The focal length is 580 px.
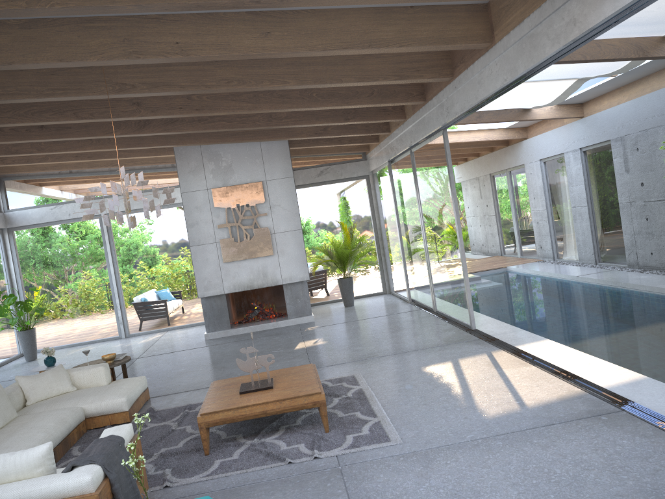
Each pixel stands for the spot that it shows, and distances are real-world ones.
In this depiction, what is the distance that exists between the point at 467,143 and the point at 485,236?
3809 millimetres

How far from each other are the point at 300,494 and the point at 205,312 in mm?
7124

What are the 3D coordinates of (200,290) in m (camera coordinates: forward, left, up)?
(10.38, 2.38, -0.73)

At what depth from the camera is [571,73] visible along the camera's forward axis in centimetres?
857

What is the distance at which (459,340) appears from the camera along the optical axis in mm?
7348

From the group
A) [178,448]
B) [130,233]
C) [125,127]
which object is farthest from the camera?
[130,233]

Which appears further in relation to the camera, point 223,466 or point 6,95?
point 6,95

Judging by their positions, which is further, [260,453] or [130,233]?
[130,233]

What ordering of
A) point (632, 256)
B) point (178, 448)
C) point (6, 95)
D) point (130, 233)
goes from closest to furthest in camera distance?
point (178, 448) < point (6, 95) < point (632, 256) < point (130, 233)

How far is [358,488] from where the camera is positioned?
12.1 feet

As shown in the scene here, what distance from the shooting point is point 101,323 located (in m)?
12.3

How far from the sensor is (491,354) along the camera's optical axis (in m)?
6.43

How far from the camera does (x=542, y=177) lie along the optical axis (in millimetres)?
13899

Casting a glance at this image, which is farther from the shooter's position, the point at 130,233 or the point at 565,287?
the point at 130,233

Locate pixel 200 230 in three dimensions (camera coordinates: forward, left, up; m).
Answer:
(10.36, 2.38, 0.33)

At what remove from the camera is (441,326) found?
27.5 feet

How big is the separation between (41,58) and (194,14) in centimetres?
136

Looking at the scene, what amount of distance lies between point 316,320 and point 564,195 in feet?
21.7

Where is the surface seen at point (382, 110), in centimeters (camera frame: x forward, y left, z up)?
(884, -77, 213)

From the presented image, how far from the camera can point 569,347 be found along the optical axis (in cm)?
645

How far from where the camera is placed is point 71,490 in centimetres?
321

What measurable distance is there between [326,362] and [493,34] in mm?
4221

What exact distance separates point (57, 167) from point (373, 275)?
274 inches
